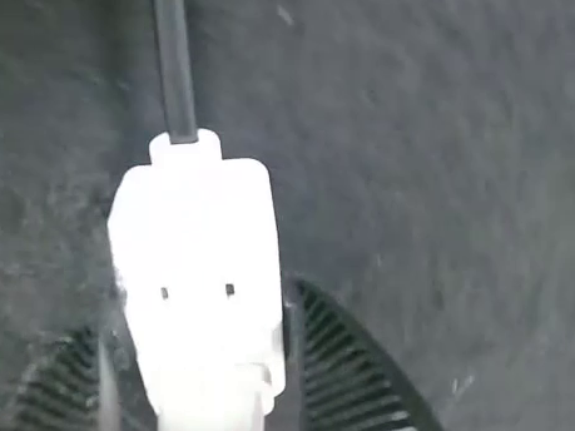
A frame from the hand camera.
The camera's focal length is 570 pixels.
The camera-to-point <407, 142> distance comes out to 12 centimeters.
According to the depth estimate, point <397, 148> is 12 centimeters from the camera.
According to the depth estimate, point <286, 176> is 12 centimeters from the camera.
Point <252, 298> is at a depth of 11 centimeters.
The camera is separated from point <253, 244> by 10 centimeters.
